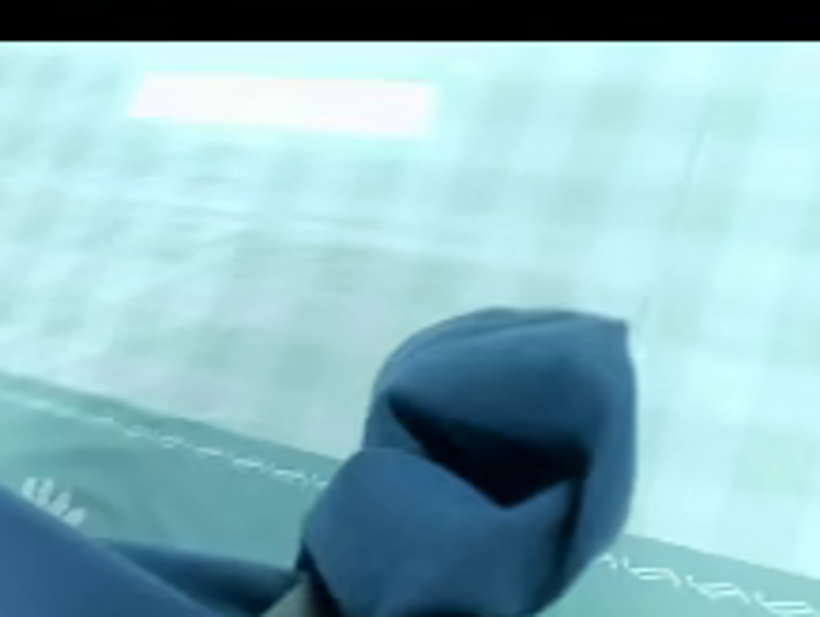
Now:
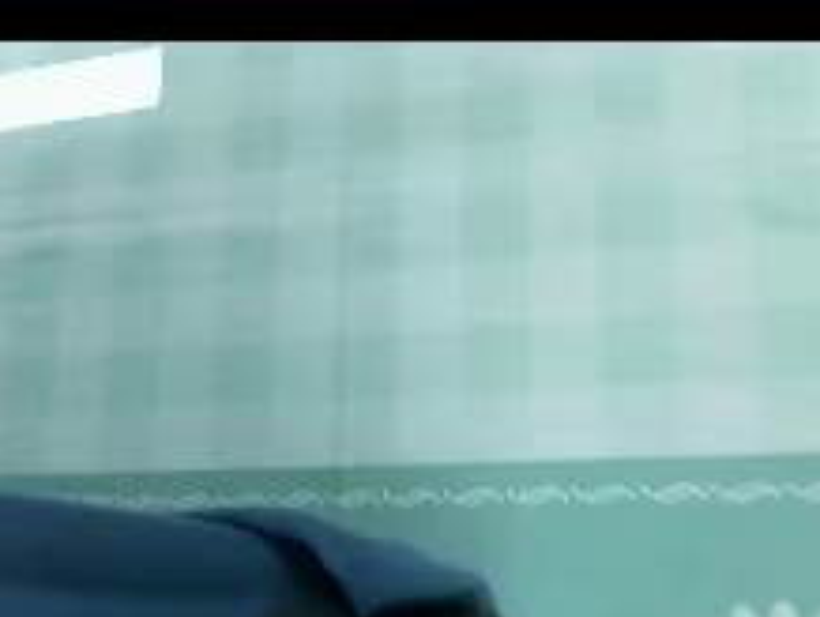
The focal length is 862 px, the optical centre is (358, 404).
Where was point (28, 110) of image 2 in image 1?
[359, 113]
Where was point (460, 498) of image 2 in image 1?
[677, 585]
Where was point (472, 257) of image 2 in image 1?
[752, 358]
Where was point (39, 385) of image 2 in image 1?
[299, 357]
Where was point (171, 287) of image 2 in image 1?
[444, 304]
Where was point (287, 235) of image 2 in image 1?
[569, 287]
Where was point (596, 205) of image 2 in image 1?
out of view
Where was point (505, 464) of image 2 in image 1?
[733, 567]
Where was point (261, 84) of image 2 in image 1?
[584, 142]
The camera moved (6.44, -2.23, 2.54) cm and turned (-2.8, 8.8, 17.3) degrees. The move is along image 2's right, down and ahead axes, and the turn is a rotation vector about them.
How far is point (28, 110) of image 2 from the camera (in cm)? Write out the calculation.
Match in image 1: (359, 113)
Lens distortion: small
Corrected for the turn = (359, 113) rotated by (2.8, -8.8, -17.3) degrees = (129, 93)
Disparity in x = 129 - 28 = 101 px
Pixels from centre = 129 - 358 = -229 px
Depth = (focal length * move right - pixels from centre * move ahead) / disparity = (862 * 6.44 - (-229) * 2.54) / 101 = (5551.28 - (-581.66)) / 101 = 6132.94 / 101 = 60.7 cm
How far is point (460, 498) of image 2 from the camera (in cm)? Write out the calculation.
Match in image 1: (677, 585)
Lens distortion: small
Corrected for the turn = (677, 585) rotated by (2.8, -8.8, -17.3) degrees = (564, 457)
Disparity in x = 564 - 460 = 104 px
Pixels from centre = 564 - 358 = 206 px
Depth = (focal length * move right - pixels from centre * move ahead) / disparity = (862 * 6.44 - 206 * 2.54) / 104 = (5551.28 - 523.24) / 104 = 5028.04 / 104 = 48.3 cm
